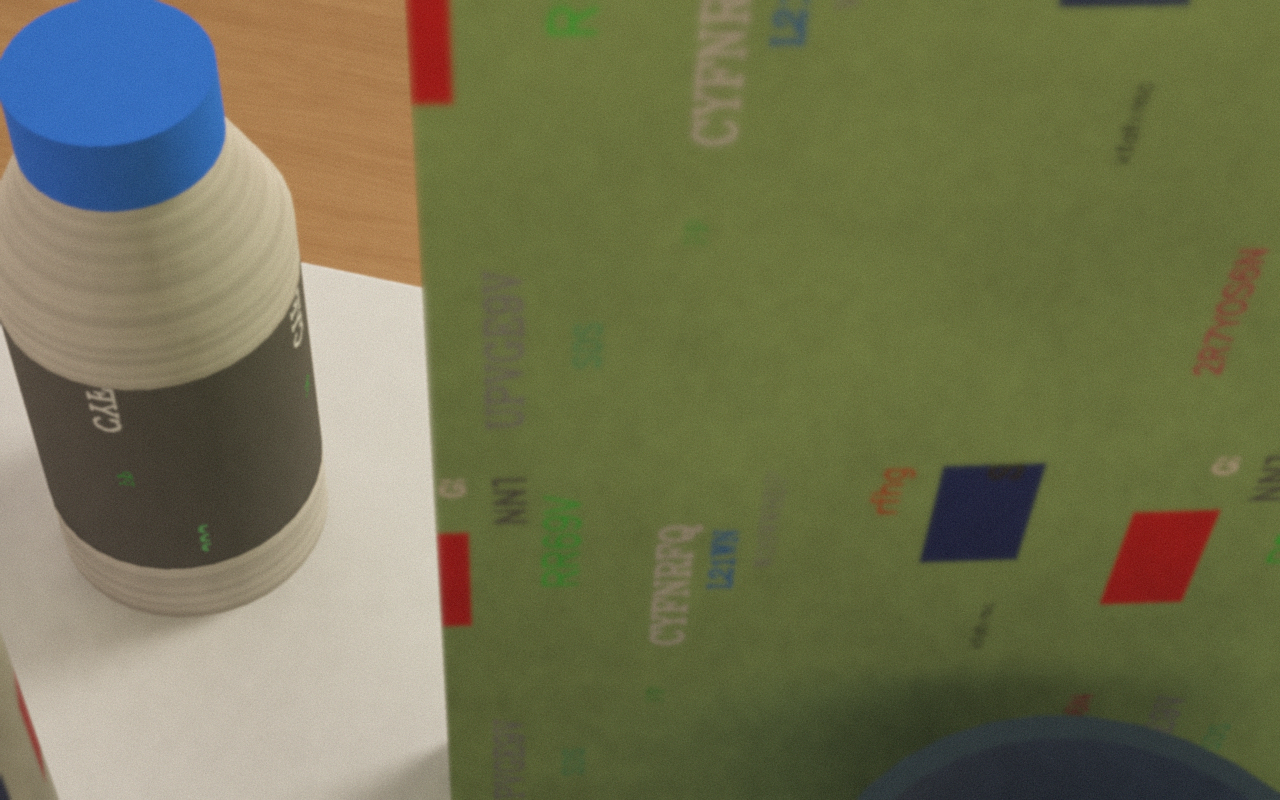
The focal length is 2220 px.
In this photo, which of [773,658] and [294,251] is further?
[294,251]

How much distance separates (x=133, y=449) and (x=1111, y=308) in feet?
0.58

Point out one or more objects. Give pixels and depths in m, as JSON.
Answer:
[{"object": "bottle", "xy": [156, 314], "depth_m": 0.319}]

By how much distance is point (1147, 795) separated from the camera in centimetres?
25.9

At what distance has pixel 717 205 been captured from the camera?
0.20 m

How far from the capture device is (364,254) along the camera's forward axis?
150.0cm

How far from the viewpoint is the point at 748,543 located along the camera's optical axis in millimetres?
238

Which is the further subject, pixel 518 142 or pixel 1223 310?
pixel 1223 310

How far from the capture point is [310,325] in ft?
1.37

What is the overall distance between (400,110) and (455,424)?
1.39 meters

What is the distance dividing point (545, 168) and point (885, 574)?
75 millimetres

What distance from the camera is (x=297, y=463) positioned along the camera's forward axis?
36.5cm

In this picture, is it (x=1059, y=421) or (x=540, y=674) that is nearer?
(x=1059, y=421)

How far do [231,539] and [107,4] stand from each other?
0.09 m

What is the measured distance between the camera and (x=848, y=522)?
0.775 feet

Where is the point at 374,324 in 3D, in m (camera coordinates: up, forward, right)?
(0.014, 0.419, -0.050)

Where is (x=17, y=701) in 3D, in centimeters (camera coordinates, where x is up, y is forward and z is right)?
(-3.6, 26.2, -7.3)

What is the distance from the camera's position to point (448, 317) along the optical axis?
0.674 ft
